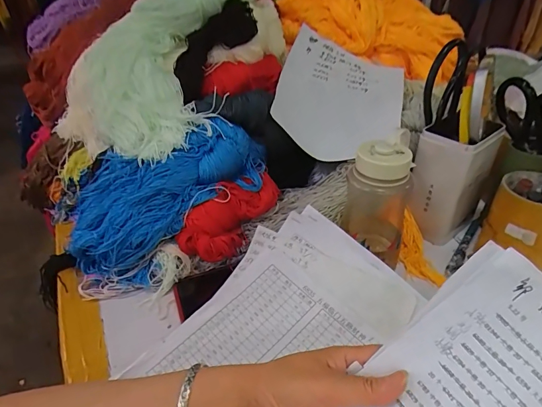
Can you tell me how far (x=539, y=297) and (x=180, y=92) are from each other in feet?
1.560

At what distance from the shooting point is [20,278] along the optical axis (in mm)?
1417

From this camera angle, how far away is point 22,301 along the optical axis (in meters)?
1.295

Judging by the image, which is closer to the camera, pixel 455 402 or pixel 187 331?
pixel 455 402

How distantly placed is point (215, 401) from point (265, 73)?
0.471m

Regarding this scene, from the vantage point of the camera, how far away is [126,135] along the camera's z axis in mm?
485

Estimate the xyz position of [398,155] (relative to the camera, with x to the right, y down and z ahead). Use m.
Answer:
(0.141, -0.053, 0.414)

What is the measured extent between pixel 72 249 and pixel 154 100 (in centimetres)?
22.3

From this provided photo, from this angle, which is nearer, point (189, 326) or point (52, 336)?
point (189, 326)

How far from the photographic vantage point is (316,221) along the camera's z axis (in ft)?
1.556

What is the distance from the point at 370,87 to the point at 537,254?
1.223 feet

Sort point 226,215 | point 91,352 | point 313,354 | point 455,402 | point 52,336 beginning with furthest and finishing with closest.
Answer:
point 52,336, point 226,215, point 91,352, point 313,354, point 455,402

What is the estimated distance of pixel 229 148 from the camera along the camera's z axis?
0.496m

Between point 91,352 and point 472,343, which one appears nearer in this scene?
point 472,343

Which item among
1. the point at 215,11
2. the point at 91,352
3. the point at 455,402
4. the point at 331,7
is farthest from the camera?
the point at 331,7

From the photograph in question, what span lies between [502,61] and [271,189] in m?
1.358

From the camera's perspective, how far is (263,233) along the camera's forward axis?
0.491m

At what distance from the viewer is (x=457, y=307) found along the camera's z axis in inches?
11.42

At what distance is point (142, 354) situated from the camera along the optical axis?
40.2 centimetres

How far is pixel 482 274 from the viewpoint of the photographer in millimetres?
284

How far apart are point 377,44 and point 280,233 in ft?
1.537

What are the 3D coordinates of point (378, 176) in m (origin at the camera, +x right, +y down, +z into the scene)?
(0.120, -0.030, 0.420)

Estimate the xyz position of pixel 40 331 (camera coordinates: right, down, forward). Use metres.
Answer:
(-0.748, 0.416, 1.219)
